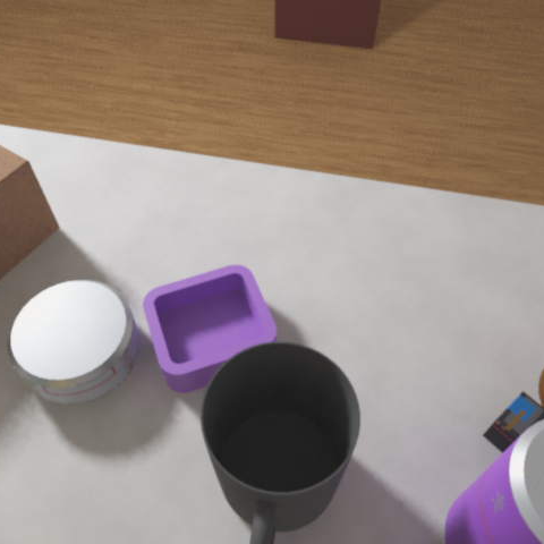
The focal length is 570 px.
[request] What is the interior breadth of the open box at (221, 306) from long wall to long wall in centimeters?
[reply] 5.8 cm
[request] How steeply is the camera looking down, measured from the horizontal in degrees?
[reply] 54 degrees
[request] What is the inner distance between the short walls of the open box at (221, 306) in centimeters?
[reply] 6.7 cm
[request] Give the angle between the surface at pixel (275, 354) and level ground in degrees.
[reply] 89 degrees
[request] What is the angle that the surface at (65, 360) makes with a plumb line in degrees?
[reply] 90 degrees
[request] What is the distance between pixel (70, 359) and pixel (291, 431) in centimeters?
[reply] 15.3 cm
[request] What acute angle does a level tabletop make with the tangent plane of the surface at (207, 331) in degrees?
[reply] 0 degrees
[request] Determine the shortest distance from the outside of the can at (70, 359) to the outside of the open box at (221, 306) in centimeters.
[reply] 0.8 cm
